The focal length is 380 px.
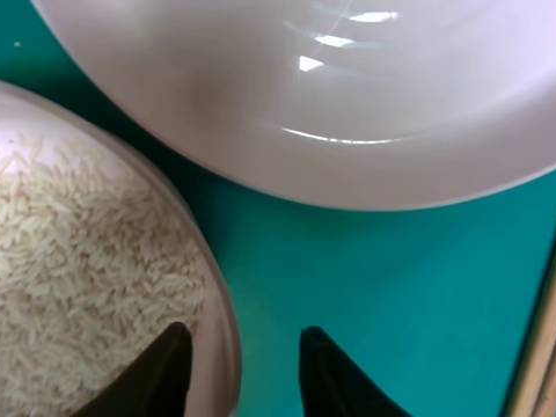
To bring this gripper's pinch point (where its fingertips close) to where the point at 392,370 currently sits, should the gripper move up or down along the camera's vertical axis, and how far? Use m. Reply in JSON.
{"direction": "down", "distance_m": 0.024}

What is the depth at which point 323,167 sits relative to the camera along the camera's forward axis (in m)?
0.105

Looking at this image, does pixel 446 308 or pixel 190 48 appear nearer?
pixel 190 48

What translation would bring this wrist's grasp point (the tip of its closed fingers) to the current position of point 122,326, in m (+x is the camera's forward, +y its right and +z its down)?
(0.015, -0.038, 0.001)

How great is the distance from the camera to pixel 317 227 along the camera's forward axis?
0.396ft

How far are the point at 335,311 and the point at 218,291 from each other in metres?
0.042

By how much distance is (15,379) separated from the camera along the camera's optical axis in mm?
108

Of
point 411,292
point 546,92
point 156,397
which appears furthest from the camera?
point 411,292

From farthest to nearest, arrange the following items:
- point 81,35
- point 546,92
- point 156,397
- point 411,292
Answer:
point 411,292
point 546,92
point 81,35
point 156,397

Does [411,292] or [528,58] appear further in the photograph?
[411,292]

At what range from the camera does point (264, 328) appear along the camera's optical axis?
129mm

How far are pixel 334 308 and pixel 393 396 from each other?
0.148 ft

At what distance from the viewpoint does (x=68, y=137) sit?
0.101 m

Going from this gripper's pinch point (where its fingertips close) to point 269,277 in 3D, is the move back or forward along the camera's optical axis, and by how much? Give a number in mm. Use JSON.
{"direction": "forward", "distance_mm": 30}

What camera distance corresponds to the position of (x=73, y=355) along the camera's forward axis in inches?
4.30

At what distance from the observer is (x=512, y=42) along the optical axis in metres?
0.109

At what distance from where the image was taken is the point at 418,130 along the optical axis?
0.113 m

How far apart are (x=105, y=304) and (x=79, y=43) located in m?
0.072

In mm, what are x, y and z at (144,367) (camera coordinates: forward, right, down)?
(68, -25, 30)

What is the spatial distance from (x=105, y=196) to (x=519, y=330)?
0.480 ft

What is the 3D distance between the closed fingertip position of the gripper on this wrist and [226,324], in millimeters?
22

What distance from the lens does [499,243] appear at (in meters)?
0.128

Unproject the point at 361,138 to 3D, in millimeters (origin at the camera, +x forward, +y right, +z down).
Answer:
(112, 24, -20)

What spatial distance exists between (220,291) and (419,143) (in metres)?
0.073

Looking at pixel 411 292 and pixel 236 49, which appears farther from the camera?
pixel 411 292

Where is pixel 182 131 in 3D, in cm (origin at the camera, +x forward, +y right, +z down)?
(9.5, -2.5, -2.0)
